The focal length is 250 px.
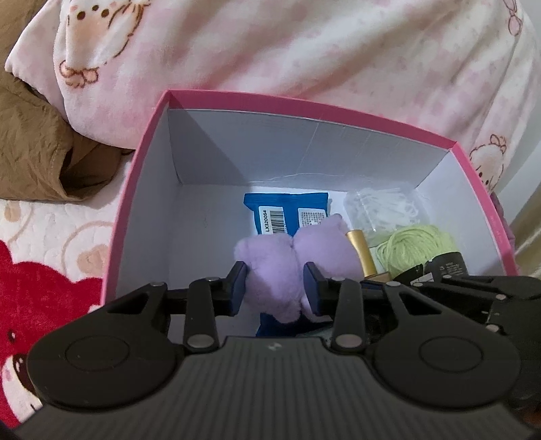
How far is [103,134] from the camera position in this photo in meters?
0.19

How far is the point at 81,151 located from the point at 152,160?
0.13m

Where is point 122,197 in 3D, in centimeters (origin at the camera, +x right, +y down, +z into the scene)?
(-7.2, -0.6, 10.6)

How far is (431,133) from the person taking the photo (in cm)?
20.3

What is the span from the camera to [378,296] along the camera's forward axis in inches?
3.62

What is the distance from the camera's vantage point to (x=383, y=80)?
20.4cm

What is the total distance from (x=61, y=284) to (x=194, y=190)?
0.16 meters

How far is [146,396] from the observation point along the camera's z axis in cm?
3.8

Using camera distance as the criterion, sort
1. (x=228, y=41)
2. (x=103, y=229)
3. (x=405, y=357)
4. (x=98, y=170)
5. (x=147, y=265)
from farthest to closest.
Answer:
1. (x=98, y=170)
2. (x=103, y=229)
3. (x=228, y=41)
4. (x=147, y=265)
5. (x=405, y=357)

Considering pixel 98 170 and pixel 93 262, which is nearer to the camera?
pixel 93 262

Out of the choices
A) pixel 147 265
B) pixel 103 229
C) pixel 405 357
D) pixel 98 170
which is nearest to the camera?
pixel 405 357

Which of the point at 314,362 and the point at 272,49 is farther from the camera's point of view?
the point at 272,49

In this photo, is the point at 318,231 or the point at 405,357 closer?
the point at 405,357

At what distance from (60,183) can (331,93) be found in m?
0.26

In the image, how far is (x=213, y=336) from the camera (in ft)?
0.20

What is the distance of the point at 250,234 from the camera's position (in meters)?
0.23

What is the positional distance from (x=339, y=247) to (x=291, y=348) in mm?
138

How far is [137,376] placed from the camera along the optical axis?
0.04 metres

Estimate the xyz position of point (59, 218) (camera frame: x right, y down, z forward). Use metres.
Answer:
(-0.216, 0.008, 0.186)

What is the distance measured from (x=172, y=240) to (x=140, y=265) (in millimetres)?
83

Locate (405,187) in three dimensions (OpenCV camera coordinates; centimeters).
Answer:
(16.1, -2.8, 27.4)

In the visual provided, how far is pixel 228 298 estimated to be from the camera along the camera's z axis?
100mm

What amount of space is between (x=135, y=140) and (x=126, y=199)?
0.405 feet
